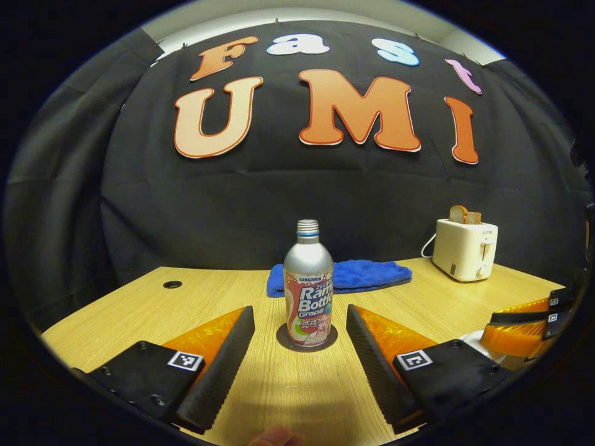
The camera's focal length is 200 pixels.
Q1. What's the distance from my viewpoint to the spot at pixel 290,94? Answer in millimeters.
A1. 500

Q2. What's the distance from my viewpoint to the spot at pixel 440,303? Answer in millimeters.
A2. 312

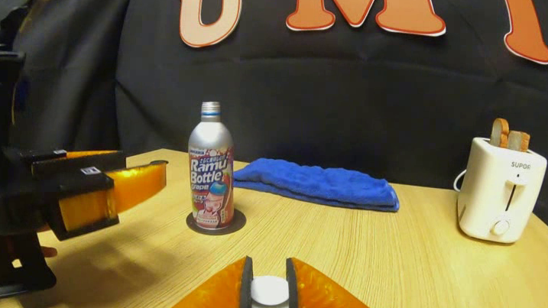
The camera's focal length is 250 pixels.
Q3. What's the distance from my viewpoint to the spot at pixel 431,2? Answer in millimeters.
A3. 341

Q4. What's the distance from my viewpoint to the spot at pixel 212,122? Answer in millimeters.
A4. 309

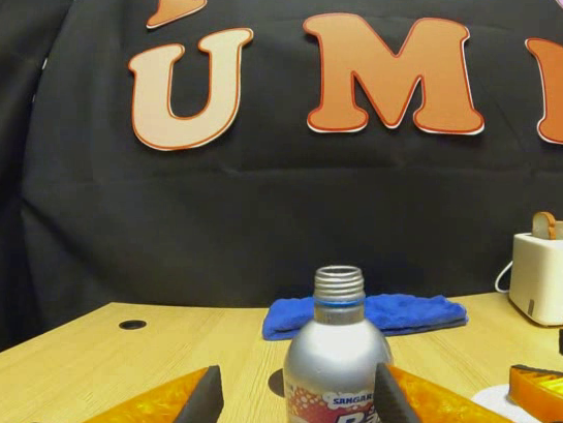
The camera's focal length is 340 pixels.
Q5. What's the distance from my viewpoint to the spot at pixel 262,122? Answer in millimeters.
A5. 590

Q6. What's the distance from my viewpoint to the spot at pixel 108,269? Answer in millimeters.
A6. 626

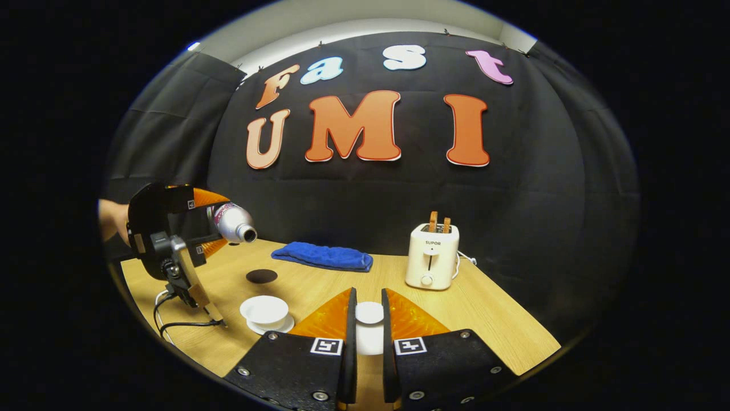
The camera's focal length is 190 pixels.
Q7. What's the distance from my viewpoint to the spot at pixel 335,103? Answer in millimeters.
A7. 607

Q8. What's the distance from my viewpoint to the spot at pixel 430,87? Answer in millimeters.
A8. 491

